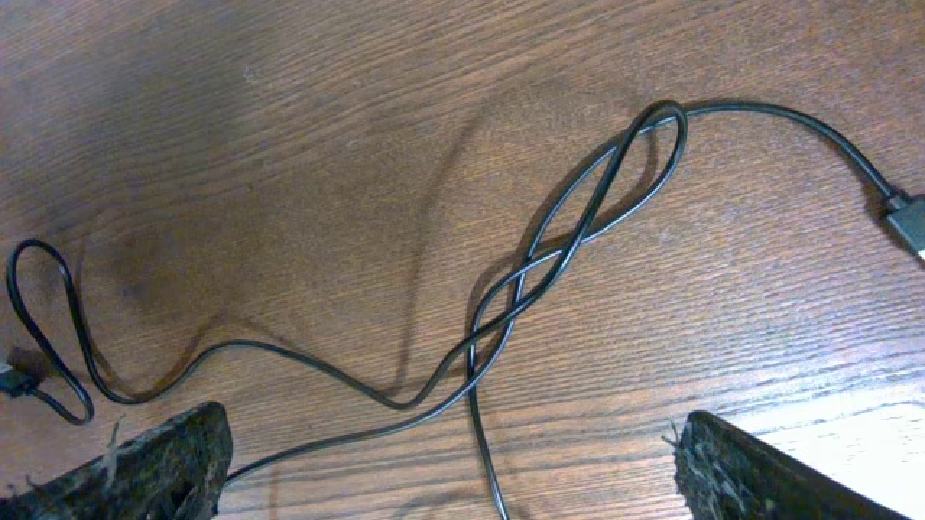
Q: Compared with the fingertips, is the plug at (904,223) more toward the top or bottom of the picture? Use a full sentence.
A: The plug at (904,223) is nearer the top of the picture than the fingertips.
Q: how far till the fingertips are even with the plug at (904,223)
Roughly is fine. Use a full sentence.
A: Only counting the approach direction, the plug at (904,223) is forward of the fingertip plane by 90 mm.
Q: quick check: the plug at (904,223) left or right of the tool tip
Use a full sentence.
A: Aligning the TCP with the plug at (904,223) requires a shift to the right.
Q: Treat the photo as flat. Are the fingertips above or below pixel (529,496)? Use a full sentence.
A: The fingertips appear above pixel (529,496) in the photo.
